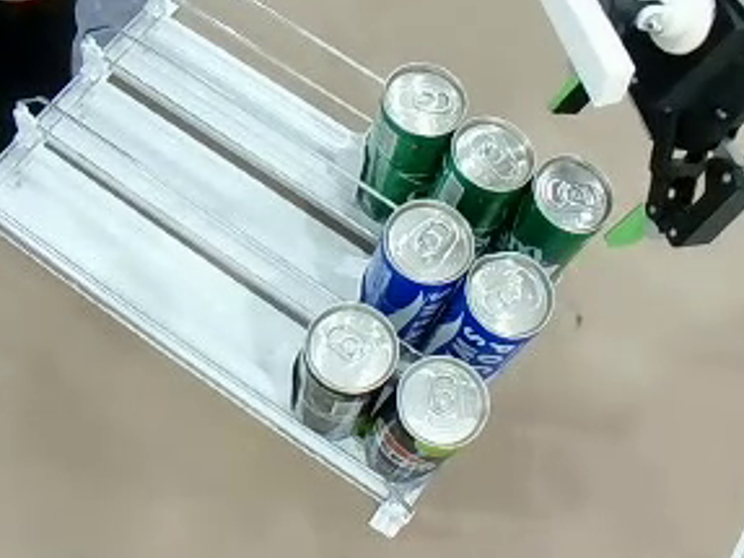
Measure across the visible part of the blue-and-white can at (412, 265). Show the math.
Physical span ~ 4.7 cm
Endpoints: (379, 245), (452, 289)
Span in pixels = sqrt((452 - 379)**2 + (289 - 245)**2) = 85 px
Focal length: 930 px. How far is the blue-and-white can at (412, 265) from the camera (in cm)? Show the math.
Depth = focal length * physical span / span in pixels = 930 * 4.7 / 85 = 51.4 cm
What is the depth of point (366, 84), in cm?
71.0
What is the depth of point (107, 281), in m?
0.618
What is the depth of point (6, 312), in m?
0.606
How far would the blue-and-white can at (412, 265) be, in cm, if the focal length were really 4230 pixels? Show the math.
Depth = focal length * physical span / span in pixels = 4230 * 4.7 / 85 = 233.9 cm
